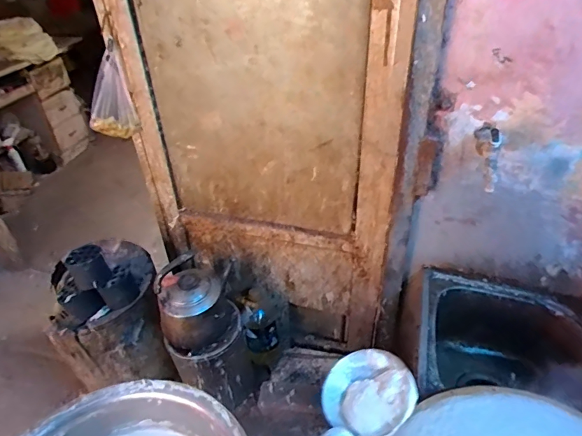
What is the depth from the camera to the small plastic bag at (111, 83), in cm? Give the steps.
Edges: (107, 40), (136, 132)
True size across the line of sight ~ 26.6 cm
Size in pixels = sqrt((136 - 107)**2 + (132 - 40)**2) = 96 px
Focal length ~ 410 px
Distance = focal length * true size / size in pixels = 410 * 26.6 / 96 = 113.6 cm
